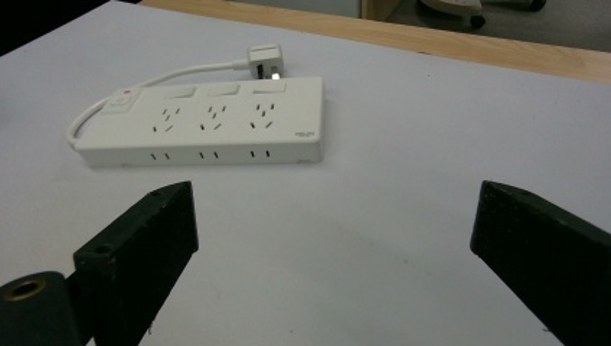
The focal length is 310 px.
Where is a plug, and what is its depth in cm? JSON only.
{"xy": [265, 61], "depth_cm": 31.5}
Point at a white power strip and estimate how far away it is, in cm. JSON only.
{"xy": [248, 121], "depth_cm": 26.0}
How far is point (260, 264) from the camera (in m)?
0.204
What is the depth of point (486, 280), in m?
0.181
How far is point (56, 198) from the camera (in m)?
0.264
